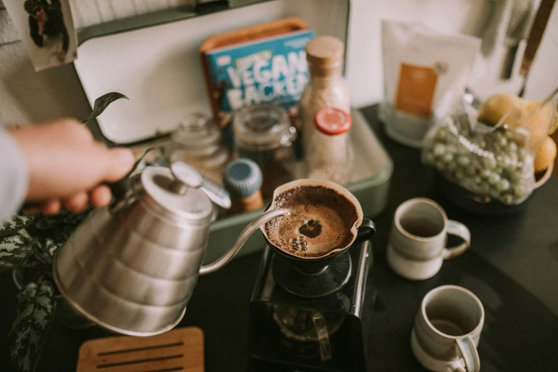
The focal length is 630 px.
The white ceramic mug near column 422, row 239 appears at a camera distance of 799 mm.
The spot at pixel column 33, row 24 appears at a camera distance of 801 mm.
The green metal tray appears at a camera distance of 865 mm.
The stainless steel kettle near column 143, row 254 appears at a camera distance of 579 mm.
